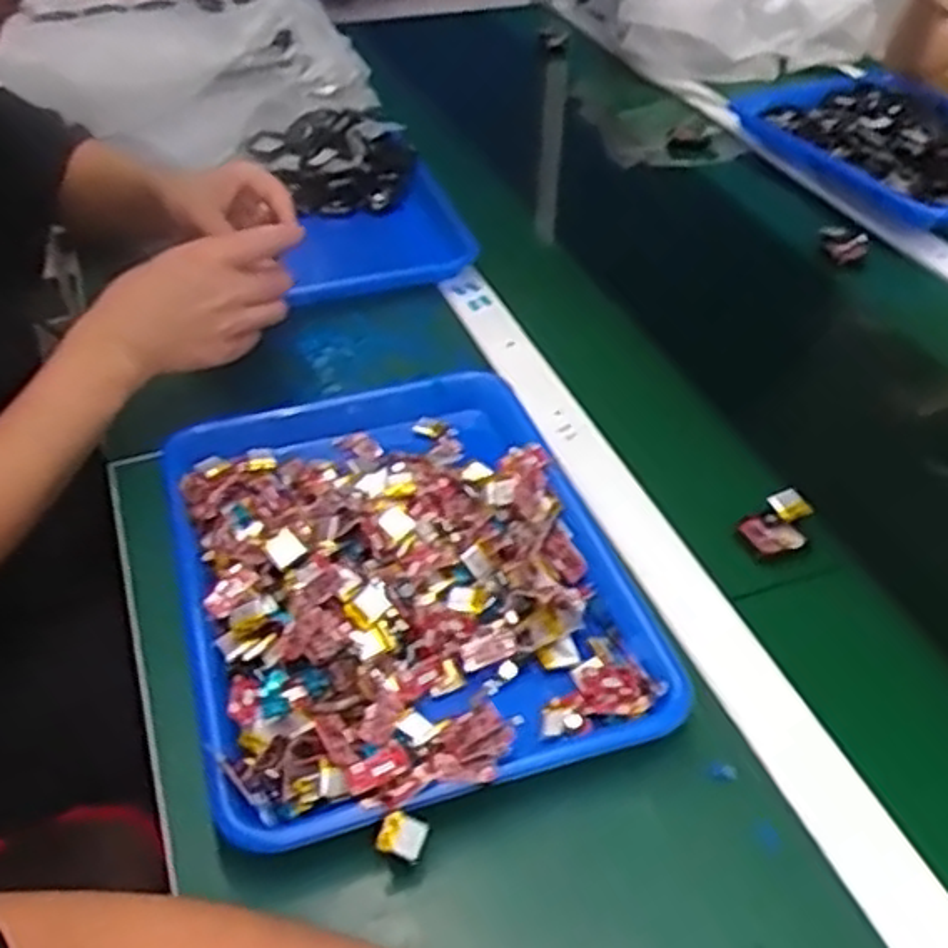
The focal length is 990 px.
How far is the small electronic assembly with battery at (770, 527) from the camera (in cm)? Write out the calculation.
Edges: (752, 551), (808, 503)
Real size ≈ 4.8 cm
Size in pixels = √((808 - 752)² + (551 - 503)²) = 74 px
Depth = focal length × real size / size in pixels = 990 × 4.8 / 74 = 64.2 cm
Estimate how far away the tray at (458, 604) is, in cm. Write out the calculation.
Edges: (209, 801), (678, 660)
Real size ≈ 29.9 cm
Size in pixels = √((678 - 209)² + (801 - 660)²) = 490 px
Depth = focal length × real size / size in pixels = 990 × 29.9 / 490 = 60.4 cm
